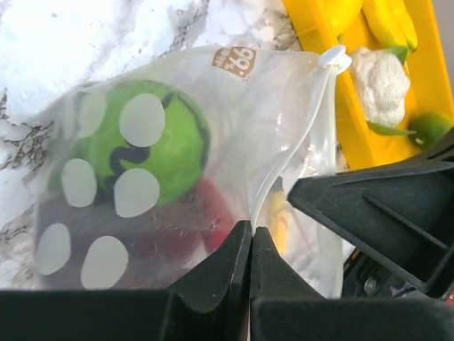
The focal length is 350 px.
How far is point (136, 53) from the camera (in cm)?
32.8
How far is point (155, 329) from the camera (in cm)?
3.3
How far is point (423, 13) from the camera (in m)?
0.535
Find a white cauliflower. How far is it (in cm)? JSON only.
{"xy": [381, 81], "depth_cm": 44.2}
